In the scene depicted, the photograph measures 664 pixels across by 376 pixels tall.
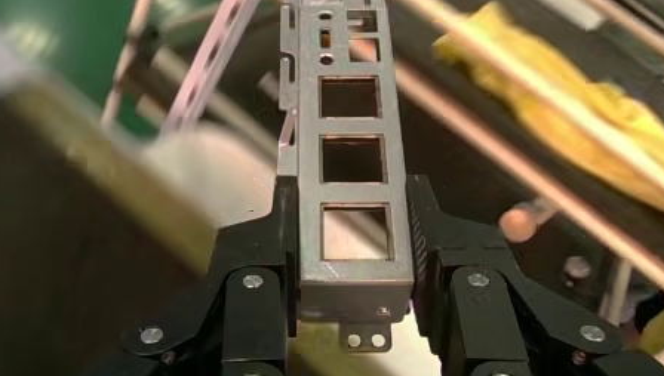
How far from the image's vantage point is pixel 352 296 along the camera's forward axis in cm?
15.2

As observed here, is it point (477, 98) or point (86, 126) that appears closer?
point (86, 126)

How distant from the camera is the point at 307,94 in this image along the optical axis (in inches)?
7.05

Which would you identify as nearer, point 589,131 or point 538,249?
point 589,131

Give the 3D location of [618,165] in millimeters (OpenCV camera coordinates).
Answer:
(405, -32, 923)

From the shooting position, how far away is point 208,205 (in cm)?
56.0

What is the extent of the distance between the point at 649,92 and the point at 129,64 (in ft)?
3.459

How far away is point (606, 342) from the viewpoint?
0.355ft

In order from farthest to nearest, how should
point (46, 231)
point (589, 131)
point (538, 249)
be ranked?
point (538, 249), point (589, 131), point (46, 231)

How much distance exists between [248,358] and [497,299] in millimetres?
47

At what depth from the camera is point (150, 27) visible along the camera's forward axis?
3.820ft

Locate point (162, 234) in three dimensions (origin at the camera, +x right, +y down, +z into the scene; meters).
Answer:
(-0.120, 0.033, 0.452)

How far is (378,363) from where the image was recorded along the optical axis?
46.1cm

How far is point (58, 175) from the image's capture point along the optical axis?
45.1 cm

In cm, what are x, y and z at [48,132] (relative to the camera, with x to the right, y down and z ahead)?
(-21.0, -4.1, 47.1)

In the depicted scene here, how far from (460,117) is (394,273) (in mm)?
842

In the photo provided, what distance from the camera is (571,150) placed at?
0.942 metres

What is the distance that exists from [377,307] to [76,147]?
378 millimetres

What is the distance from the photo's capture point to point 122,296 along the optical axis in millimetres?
410

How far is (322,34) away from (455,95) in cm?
79.1

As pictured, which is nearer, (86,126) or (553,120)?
(86,126)

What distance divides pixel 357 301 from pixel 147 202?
342 mm

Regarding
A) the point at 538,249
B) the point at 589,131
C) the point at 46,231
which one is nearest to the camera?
the point at 46,231
